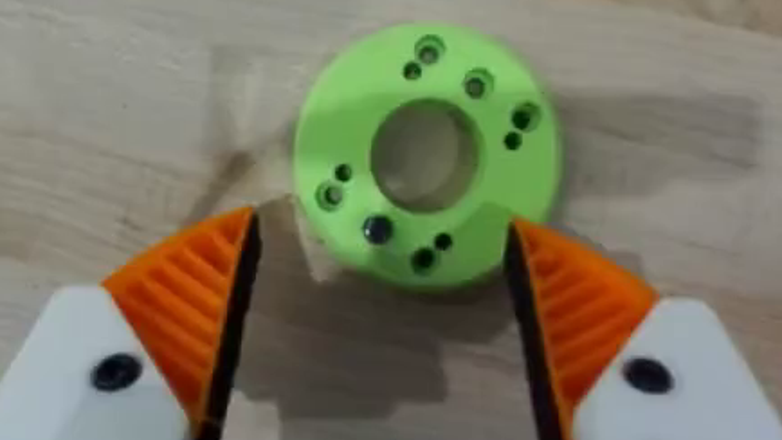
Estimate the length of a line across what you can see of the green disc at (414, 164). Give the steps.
Actual span ~ 8.7 cm
Opposite edges: (329, 250), (519, 60)
Span in pixels = sqrt((519 - 329)**2 + (250 - 60)**2) = 269 px
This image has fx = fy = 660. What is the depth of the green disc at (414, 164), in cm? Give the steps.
Distance = focal length * actual span / span in pixels = 660 * 8.7 / 269 = 21.3 cm
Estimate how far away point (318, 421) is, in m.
0.238
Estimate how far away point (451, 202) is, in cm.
22.5
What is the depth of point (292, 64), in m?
0.234
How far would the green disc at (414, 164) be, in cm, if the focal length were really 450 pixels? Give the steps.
Distance = focal length * actual span / span in pixels = 450 * 8.7 / 269 = 14.6 cm
